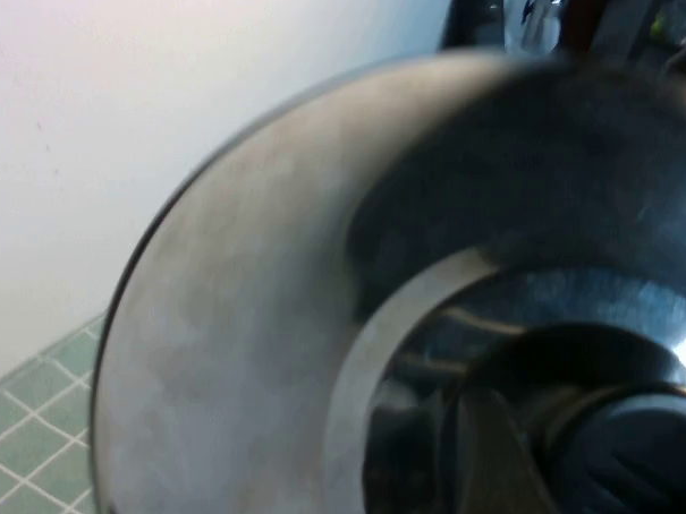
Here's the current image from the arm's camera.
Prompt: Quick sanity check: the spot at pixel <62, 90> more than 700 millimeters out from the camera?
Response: No.

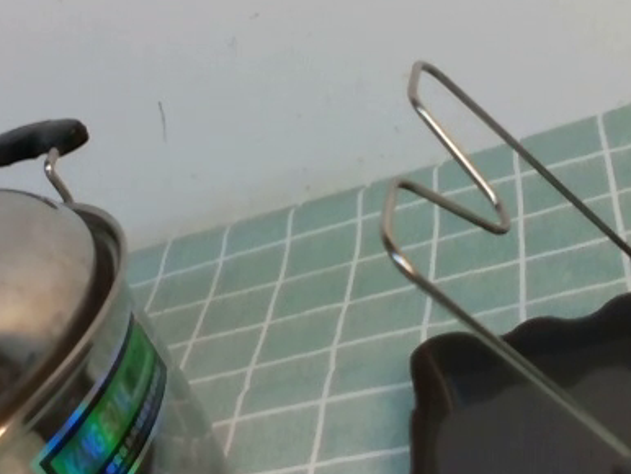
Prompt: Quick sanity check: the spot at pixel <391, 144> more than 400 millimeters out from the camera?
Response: Yes.

